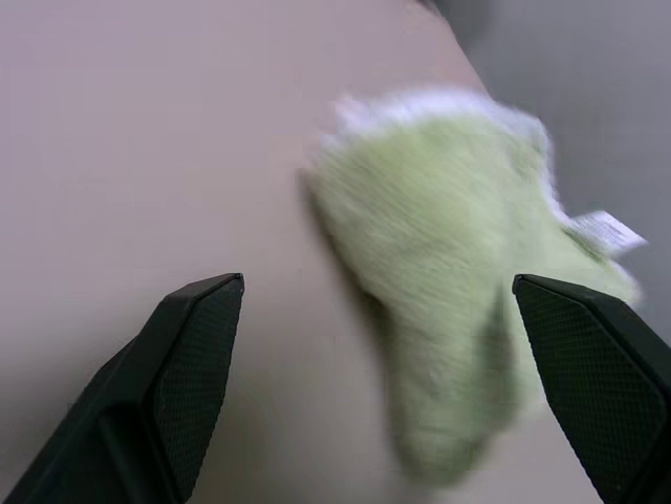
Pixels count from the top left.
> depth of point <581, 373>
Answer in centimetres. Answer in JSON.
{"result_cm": 7.7}
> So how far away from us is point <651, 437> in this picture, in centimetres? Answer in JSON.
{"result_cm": 6.0}
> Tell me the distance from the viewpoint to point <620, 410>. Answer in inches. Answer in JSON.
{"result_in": 2.6}
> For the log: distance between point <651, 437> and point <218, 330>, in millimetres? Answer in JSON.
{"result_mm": 76}
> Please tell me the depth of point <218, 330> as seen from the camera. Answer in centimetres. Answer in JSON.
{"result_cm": 8.5}
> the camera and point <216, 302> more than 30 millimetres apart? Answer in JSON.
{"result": true}
